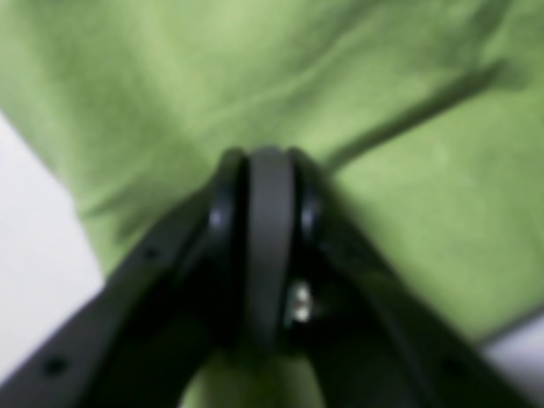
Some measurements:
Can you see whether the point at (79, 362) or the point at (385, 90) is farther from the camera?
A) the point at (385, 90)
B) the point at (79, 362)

A

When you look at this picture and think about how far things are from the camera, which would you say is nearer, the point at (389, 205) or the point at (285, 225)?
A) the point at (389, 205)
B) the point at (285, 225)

B

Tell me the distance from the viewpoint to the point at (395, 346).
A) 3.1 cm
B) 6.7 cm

B

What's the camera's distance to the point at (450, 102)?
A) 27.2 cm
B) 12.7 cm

B

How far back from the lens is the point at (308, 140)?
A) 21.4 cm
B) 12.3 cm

B

